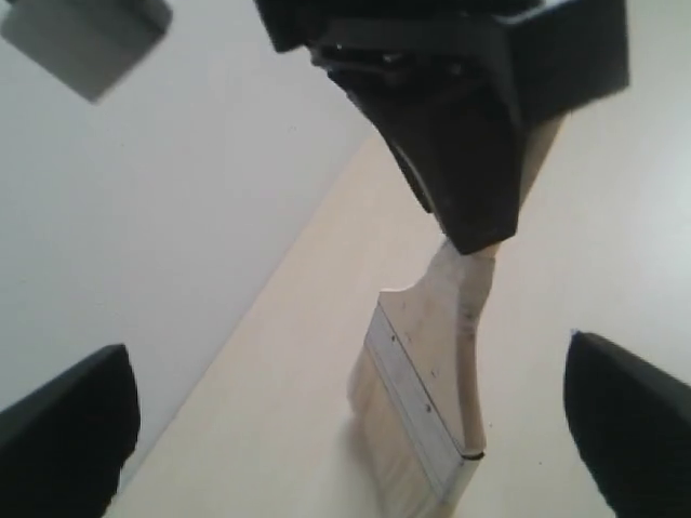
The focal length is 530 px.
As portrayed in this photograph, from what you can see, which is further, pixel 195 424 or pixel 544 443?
pixel 195 424

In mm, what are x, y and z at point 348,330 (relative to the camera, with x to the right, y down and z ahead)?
(2, 49, 370)

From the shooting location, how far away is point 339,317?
0.388 metres

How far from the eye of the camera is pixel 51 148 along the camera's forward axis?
1.206 ft

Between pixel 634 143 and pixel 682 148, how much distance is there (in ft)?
0.113

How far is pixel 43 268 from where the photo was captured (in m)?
0.349

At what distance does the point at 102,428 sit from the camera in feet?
0.344

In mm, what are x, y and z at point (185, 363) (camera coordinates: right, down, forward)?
(-123, 80, 414)

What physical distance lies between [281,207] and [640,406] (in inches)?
18.11

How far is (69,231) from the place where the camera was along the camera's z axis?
1.206 ft

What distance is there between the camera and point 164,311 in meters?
0.410

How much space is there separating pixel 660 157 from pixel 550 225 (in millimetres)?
80

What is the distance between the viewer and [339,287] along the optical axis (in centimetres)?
42.1

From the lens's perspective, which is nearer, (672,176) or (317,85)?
(672,176)

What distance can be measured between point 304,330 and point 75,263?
0.165 metres

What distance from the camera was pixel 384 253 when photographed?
0.423 meters

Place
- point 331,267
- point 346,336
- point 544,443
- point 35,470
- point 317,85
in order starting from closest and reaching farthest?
point 35,470, point 544,443, point 346,336, point 331,267, point 317,85

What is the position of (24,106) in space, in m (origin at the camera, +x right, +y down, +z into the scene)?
(-0.216, -0.103, 0.357)

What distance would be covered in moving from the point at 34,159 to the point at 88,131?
46mm

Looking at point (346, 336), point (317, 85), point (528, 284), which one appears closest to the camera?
point (528, 284)

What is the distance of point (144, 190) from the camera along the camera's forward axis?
1.371 ft

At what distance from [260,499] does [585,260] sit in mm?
222
